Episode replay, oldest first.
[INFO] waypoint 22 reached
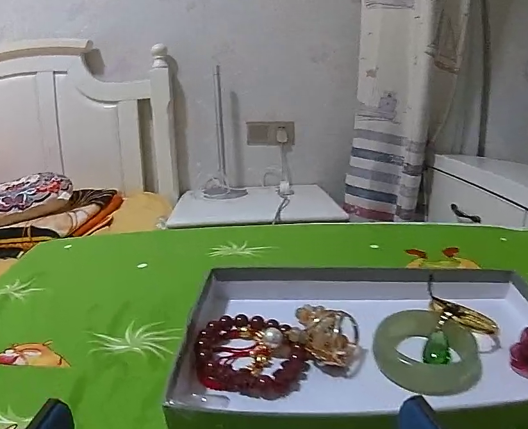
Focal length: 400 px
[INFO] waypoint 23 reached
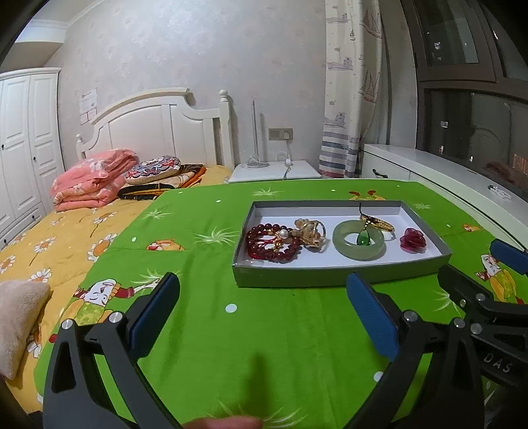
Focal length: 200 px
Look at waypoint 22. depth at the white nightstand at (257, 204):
1248 mm.
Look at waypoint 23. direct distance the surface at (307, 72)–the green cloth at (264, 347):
1553 mm.
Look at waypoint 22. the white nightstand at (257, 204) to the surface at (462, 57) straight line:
759 mm.
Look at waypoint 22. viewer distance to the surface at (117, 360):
258 mm.
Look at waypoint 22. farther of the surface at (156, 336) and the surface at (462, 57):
The surface at (462, 57).
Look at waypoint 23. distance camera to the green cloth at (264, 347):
157 mm.
